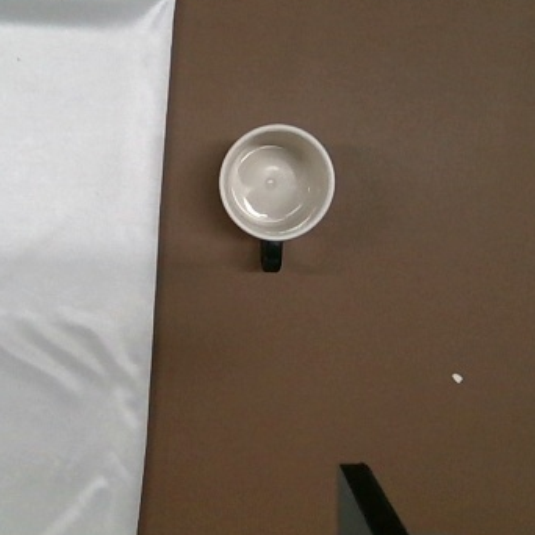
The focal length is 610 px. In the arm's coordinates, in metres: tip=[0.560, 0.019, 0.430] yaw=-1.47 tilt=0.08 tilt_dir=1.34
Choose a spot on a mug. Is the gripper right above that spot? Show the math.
Mug: at (277, 182)
Where the gripper would land: (219, 276)
Offset right in the image ≈ 0.056 m
Offset up in the image ≈ 0.090 m
Image right, in the arm's axes = (cos(yaw), sin(yaw)) = (cos(-1.47), sin(-1.47)) = (0.101, -0.995)
Image up, in the arm's axes = (-sin(yaw), cos(yaw)) = (0.995, 0.101)
Move = offset right · image right + offset up · image up = 0.056 · (0.101, -0.995) + 0.090 · (0.995, 0.101) = (0.095, -0.047) m
New position = tip + move = (0.560, 0.019) + (0.095, -0.047) = (0.655, -0.028) m
Length of the move = √(0.095² + (-0.047)²) = 0.106 m
Lined up (within 0.02 m)? 0.106 ≥ 0.02, so no
